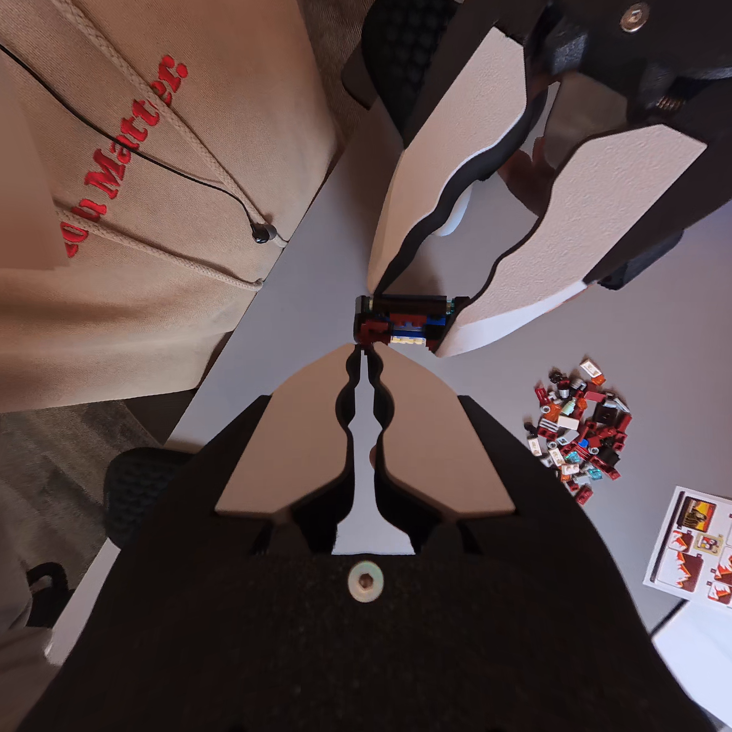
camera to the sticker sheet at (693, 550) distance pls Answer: The camera is 0.277 metres from the sticker sheet at (693, 550).
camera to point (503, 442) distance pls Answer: The camera is 0.080 metres from point (503, 442).
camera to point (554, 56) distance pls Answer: The camera is 0.093 metres from point (554, 56).
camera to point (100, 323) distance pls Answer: The camera is 0.229 metres from point (100, 323).
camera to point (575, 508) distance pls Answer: The camera is 0.064 metres from point (575, 508).
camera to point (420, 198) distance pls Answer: The camera is 0.114 metres from point (420, 198).
